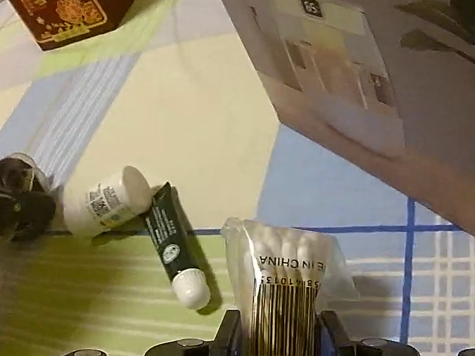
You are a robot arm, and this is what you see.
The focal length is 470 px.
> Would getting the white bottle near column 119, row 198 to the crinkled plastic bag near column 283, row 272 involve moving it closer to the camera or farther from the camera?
Closer
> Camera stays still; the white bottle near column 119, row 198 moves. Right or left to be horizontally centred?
Right
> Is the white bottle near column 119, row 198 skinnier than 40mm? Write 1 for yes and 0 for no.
1
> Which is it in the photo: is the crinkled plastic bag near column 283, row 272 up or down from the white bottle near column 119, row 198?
Down
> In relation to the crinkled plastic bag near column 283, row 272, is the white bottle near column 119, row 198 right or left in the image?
Left
